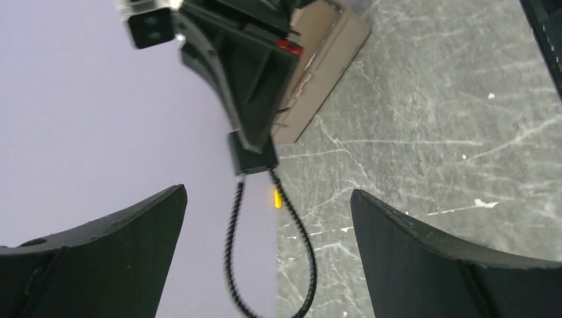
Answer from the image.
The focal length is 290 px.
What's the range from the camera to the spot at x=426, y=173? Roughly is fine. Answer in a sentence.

The distance between the camera and the spot at x=426, y=173 comes out to 53 centimetres.

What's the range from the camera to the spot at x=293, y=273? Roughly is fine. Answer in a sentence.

The distance between the camera and the spot at x=293, y=273 comes out to 79 centimetres.

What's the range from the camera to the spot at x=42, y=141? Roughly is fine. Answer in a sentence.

The distance between the camera and the spot at x=42, y=141 comes out to 63 centimetres.

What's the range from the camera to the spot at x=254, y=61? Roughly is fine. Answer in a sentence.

The distance between the camera and the spot at x=254, y=61 comes out to 22 centimetres.

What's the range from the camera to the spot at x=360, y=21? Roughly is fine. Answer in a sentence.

The distance between the camera and the spot at x=360, y=21 comes out to 71 centimetres.

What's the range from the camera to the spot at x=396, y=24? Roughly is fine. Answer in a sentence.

The distance between the camera and the spot at x=396, y=24 comes out to 67 centimetres.

